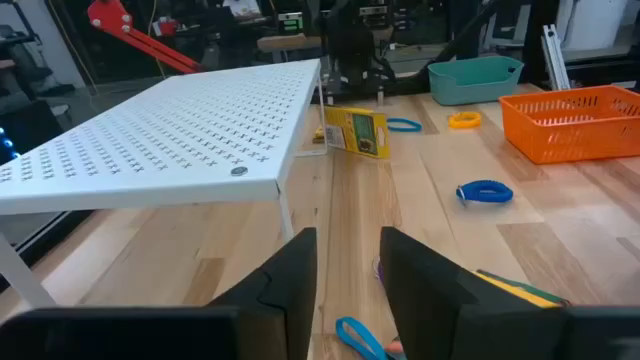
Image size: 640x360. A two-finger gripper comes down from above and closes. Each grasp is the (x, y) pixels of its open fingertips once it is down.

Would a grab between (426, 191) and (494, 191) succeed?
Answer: No

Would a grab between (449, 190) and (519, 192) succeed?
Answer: Yes

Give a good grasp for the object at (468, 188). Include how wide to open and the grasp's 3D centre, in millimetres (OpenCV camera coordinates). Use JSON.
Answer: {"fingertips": [[444, 205], [519, 188]], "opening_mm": 89, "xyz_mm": [174, 15, 348]}

